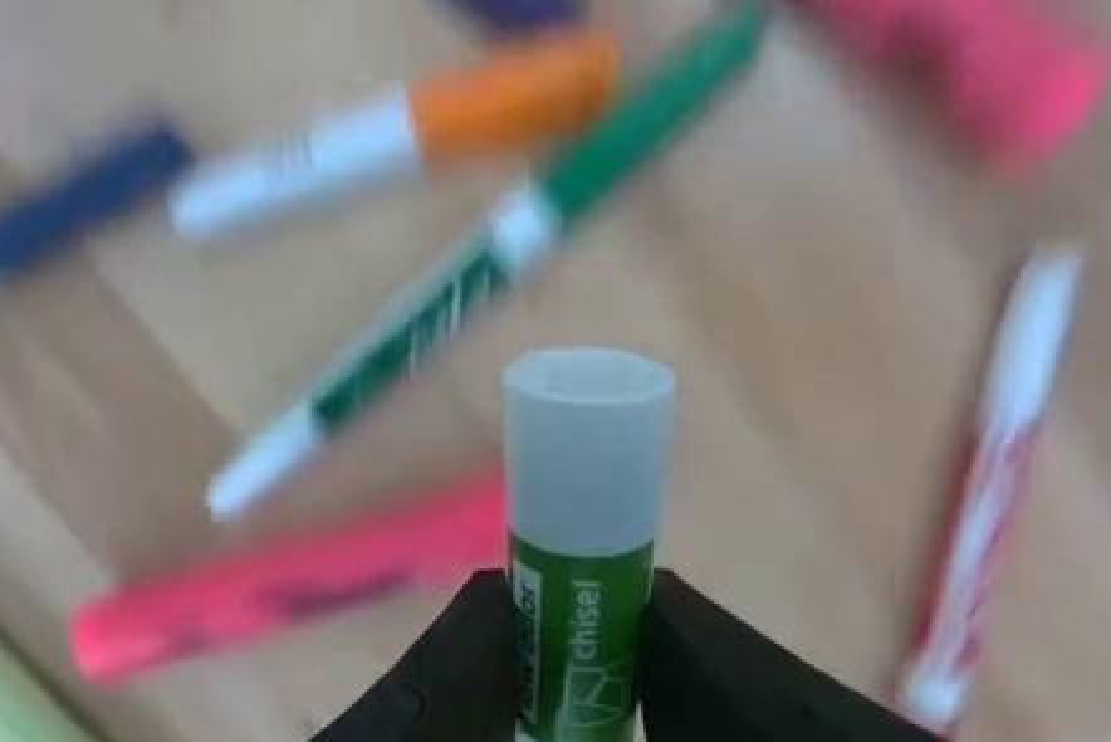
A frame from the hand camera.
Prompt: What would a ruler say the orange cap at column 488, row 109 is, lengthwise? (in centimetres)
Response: 4 cm.

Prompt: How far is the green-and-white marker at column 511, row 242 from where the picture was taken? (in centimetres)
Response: 15 cm.

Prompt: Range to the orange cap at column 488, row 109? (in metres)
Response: 0.14 m.

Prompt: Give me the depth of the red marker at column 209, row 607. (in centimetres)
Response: 16 cm.

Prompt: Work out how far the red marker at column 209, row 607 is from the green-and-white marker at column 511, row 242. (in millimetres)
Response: 93 mm.

